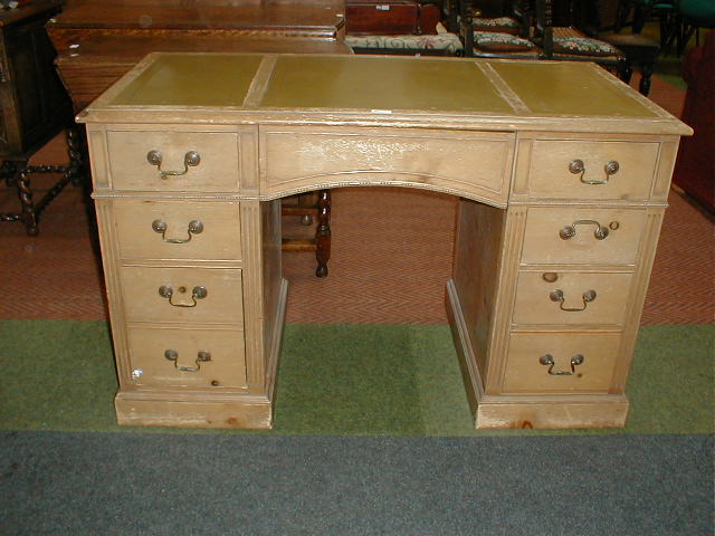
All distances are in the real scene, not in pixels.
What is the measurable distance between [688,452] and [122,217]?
5.75ft

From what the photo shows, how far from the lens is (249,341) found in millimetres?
2131

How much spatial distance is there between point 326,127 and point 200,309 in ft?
2.12

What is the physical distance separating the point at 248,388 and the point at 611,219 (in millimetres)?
1139

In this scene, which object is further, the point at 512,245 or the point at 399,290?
the point at 399,290

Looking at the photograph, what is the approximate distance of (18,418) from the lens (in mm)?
2256

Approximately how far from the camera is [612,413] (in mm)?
2260

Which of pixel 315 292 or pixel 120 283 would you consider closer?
pixel 120 283

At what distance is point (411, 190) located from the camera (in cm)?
423

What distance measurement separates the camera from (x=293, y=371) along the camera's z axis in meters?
2.53

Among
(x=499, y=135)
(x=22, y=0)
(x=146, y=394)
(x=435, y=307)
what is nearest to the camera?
(x=499, y=135)

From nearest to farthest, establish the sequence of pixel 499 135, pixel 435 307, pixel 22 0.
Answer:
pixel 499 135
pixel 435 307
pixel 22 0

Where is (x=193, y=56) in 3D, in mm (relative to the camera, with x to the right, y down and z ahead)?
(-533, -690, 2406)

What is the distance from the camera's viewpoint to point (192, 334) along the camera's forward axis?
213 cm

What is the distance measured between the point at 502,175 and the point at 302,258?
161 centimetres

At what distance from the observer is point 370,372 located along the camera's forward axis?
2535 millimetres

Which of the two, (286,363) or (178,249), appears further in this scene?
(286,363)

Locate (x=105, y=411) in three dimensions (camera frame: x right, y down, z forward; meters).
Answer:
(-0.79, 0.45, 2.30)

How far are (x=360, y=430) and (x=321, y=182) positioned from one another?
0.79 meters

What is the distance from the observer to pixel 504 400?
2.23 meters

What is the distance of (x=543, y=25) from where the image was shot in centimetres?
488

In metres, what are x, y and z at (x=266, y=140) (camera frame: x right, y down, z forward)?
(-0.23, -0.32, 1.86)

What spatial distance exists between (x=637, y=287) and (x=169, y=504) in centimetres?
141
